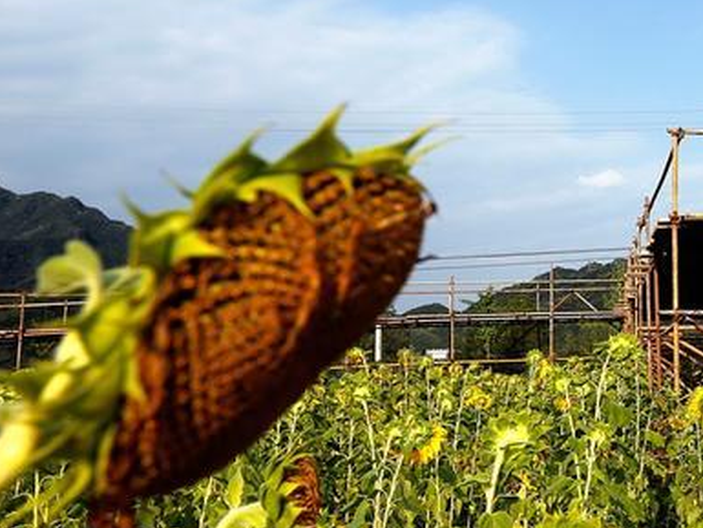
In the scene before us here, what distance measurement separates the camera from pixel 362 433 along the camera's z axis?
22.6 ft

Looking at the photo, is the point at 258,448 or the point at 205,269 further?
the point at 258,448

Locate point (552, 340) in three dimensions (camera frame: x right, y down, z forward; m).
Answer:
(4.83, 1.85, 21.50)

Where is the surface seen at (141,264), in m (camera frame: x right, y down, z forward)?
(-0.13, 0.00, 0.60)

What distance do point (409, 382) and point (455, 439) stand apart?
3.26 m

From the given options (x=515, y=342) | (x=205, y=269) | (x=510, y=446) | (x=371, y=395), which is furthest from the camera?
(x=515, y=342)

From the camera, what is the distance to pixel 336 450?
6.45m

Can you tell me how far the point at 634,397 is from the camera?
7.80 meters

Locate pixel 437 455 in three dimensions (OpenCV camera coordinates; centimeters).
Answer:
(51, 115, 541)

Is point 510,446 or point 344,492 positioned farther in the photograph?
point 344,492

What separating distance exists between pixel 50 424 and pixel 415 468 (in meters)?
4.78

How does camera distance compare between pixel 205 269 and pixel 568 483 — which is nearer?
pixel 205 269

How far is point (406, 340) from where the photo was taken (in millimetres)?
29711

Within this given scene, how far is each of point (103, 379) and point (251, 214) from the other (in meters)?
0.14

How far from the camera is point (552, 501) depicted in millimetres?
4561

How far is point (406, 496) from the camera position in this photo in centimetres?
434

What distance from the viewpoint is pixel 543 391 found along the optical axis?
7.88 m

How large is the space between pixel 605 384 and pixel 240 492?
540cm

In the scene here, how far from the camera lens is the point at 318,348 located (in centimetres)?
64

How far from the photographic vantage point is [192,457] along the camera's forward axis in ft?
1.99

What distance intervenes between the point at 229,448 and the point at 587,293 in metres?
26.7

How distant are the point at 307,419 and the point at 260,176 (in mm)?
5510

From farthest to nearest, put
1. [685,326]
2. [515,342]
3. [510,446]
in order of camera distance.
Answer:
[515,342], [685,326], [510,446]
